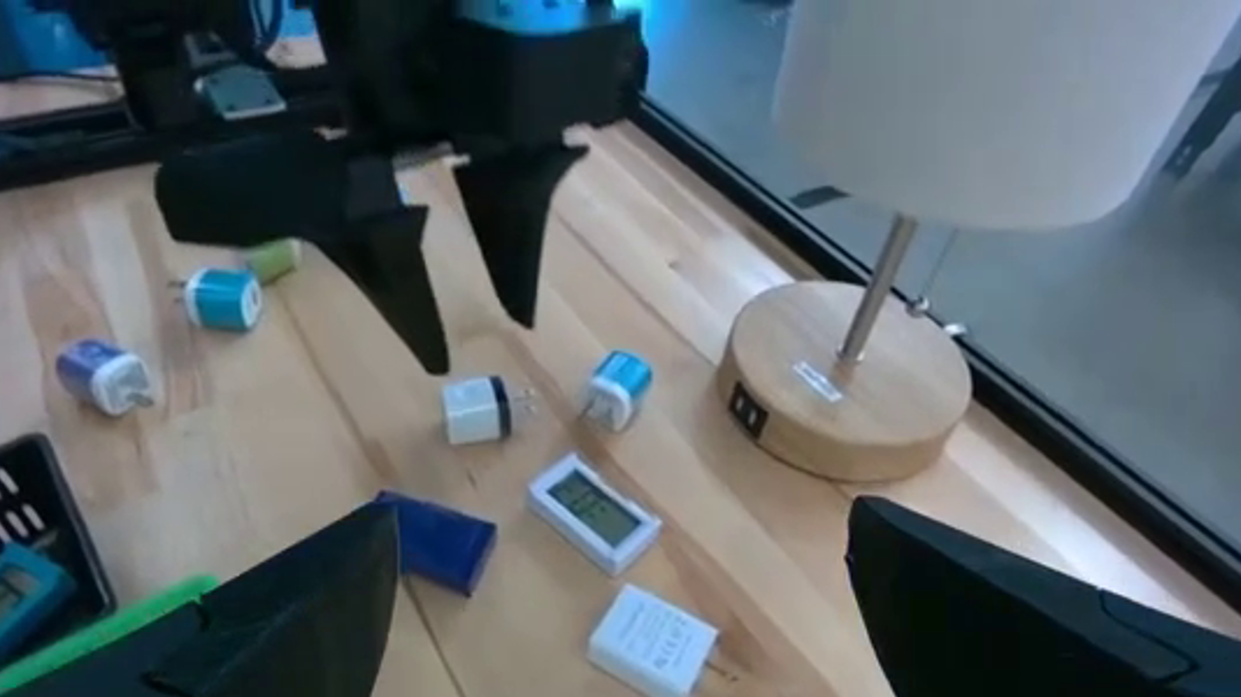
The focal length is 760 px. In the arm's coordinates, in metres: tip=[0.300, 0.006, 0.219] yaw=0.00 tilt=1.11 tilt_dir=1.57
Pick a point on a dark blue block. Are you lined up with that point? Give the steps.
Dark blue block: pixel (447, 542)
Going straight down, the gripper lands: below the image
Gap right in the image ≈ -0.067 m
Gap up in the image ≈ 0.140 m
Image right, in the arm's axes = (cos(yaw), sin(yaw)) = (cos(0.00), sin(0.00)) = (1.000, 0.000)
Image up, in the arm's axes = (-sin(yaw), cos(yaw)) = (0.000, 1.000)
Move = gap right × image right + gap up × image up = -0.067 × (1.000, 0.000) + 0.140 × (0.000, 1.000) = (-0.067, 0.140) m
Target = tip + move = (0.300, 0.006) + (-0.067, 0.140) = (0.233, 0.146) m
Length of the move = √((-0.067)² + 0.140²) = 0.155 m
Lined up (within 0.02 m)? 0.155 ≥ 0.02, so no
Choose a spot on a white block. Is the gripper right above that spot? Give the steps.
White block: pixel (649, 640)
Going straight down, the gripper lands: below the image
Gap right in the image ≈ 0.025 m
Gap up in the image ≈ 0.091 m
Image right, in the arm's axes = (cos(yaw), sin(yaw)) = (cos(0.00), sin(0.00)) = (1.000, 0.000)
Image up, in the arm's axes = (-sin(yaw), cos(yaw)) = (0.000, 1.000)
Move = gap right × image right + gap up × image up = 0.025 × (1.000, 0.000) + 0.091 × (0.000, 1.000) = (0.025, 0.091) m
Target = tip + move = (0.300, 0.006) + (0.025, 0.091) = (0.325, 0.097) m
Length of the move = √(0.025² + 0.091²) = 0.094 m
Lined up (within 0.02 m)? 0.094 ≥ 0.02, so no
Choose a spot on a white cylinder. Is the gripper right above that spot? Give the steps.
White cylinder: pixel (979, 112)
Going straight down, the gripper lands: below the image
Gap right in the image ≈ 0.133 m
Gap up in the image ≈ 0.197 m
Image right, in the arm's axes = (cos(yaw), sin(yaw)) = (cos(0.00), sin(0.00)) = (1.000, 0.000)
Image up, in the arm's axes = (-sin(yaw), cos(yaw)) = (0.000, 1.000)
Move = gap right × image right + gap up × image up = 0.133 × (1.000, 0.000) + 0.197 × (0.000, 1.000) = (0.133, 0.197) m
Target = tip + move = (0.300, 0.006) + (0.133, 0.197) = (0.433, 0.203) m
Length of the move = √(0.133² + 0.197²) = 0.238 m
Lined up (within 0.02 m)? 0.238 ≥ 0.02, so no
